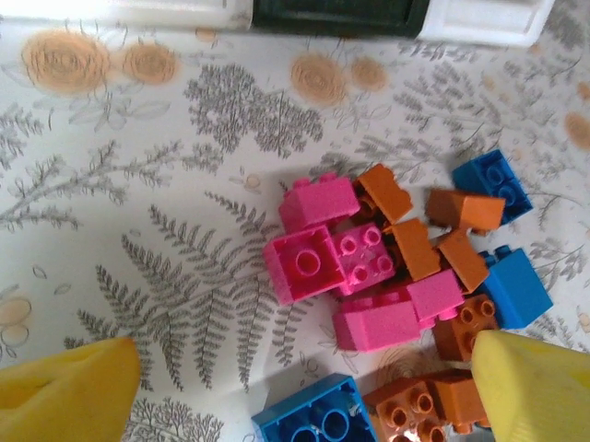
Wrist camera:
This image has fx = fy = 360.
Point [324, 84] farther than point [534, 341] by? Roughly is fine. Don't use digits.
sixteen centimetres
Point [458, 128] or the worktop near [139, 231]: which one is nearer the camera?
the worktop near [139, 231]
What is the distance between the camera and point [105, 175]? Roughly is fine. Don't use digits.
eighteen centimetres
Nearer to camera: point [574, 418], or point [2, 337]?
point [574, 418]
